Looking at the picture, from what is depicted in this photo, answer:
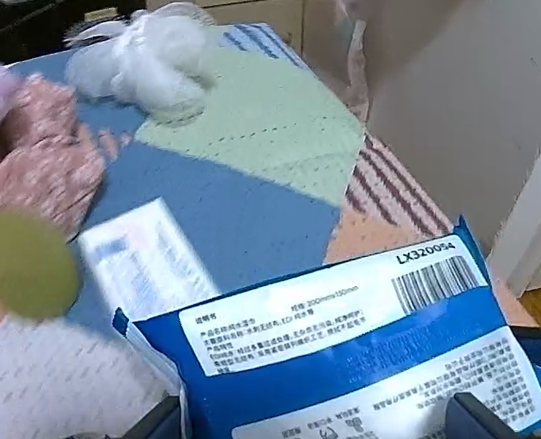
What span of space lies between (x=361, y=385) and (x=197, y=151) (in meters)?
0.202

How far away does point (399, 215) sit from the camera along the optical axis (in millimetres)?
304

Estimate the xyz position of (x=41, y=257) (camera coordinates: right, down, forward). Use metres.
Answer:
(-0.092, 0.014, 0.227)

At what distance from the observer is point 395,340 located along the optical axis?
0.157 metres

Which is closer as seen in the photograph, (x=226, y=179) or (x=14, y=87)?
(x=14, y=87)

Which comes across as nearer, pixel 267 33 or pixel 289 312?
pixel 289 312

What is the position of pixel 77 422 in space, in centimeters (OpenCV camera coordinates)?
(-7.5, 7.6, 21.1)

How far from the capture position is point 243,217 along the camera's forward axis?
0.291 m

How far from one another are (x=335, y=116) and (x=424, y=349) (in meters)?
0.229

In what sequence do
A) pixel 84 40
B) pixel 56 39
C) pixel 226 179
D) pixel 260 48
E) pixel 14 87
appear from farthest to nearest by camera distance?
pixel 56 39 > pixel 260 48 > pixel 84 40 > pixel 226 179 > pixel 14 87

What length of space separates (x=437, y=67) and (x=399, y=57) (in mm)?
129

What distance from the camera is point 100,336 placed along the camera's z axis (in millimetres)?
238

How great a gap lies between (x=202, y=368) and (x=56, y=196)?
0.142m

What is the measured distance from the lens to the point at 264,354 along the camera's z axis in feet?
0.496

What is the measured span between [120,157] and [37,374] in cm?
13.3

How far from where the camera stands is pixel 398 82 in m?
1.141

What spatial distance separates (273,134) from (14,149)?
0.145m

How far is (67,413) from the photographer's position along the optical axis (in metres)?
0.213

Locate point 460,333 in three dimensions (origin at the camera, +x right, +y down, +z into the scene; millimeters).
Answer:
(53, 32, 160)

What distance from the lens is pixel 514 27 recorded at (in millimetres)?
795

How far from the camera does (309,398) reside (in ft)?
0.481

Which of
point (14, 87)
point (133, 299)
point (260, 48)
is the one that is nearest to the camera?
point (133, 299)
